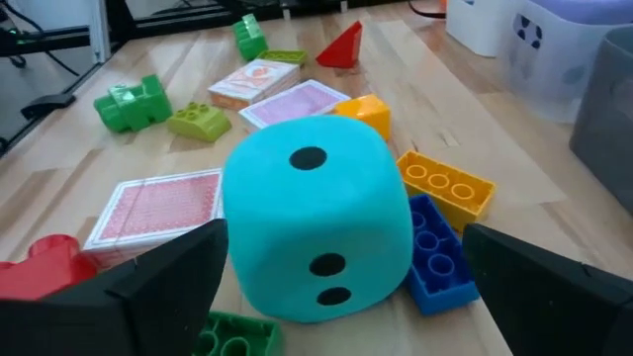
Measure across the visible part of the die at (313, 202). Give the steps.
Physical size ~ 10.3 cm
Opposite edges: (296, 118), (338, 318)
Size in the image = sqrt((338 - 296)**2 + (318 - 118)**2) = 204 px
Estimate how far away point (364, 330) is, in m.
0.165
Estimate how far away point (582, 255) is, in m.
0.183
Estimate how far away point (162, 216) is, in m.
0.215
